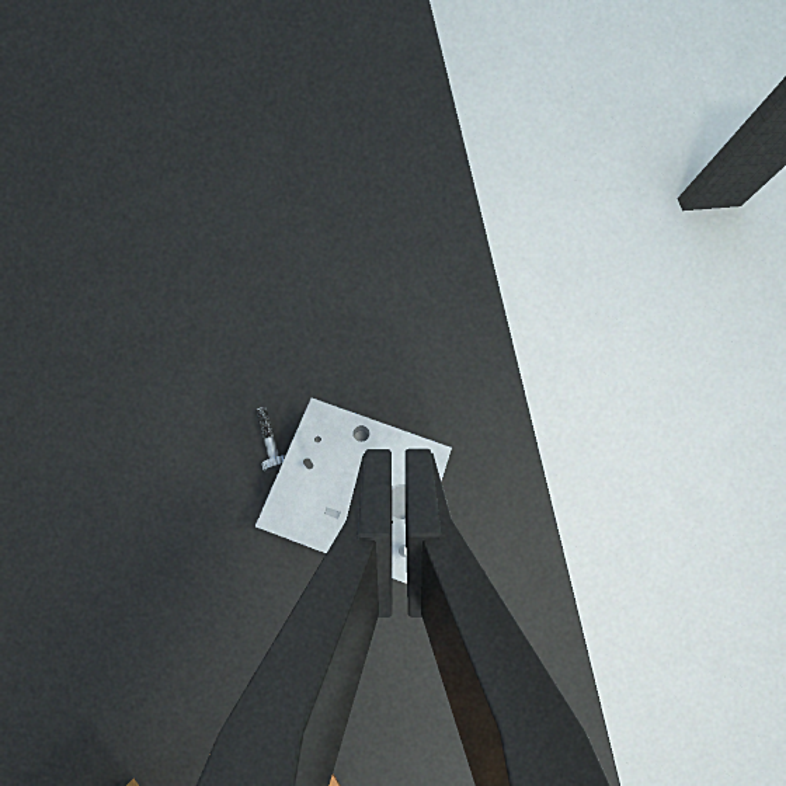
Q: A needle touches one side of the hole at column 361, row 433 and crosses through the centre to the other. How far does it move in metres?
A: About 0.014 m.
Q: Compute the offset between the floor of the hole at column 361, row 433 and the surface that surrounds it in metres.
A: About 0.018 m.
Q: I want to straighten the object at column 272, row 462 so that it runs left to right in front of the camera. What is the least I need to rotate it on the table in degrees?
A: About 71°.
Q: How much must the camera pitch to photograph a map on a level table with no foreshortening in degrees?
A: About 19°.
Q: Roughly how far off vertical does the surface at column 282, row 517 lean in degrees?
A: About 90°.
